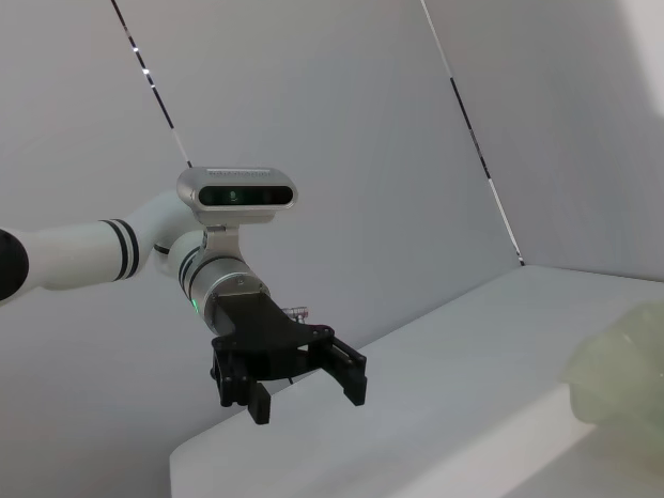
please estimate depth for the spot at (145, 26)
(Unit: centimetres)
The camera is 84.8 centimetres from the spot at (145, 26).
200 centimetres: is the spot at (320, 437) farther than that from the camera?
No
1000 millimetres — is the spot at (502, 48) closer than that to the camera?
Yes
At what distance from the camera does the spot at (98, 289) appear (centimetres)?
Depth: 86.9 centimetres.
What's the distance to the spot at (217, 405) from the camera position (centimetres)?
Roughly 92.3 centimetres from the viewpoint.
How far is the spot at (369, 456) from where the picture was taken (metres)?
It's 0.641 metres away.
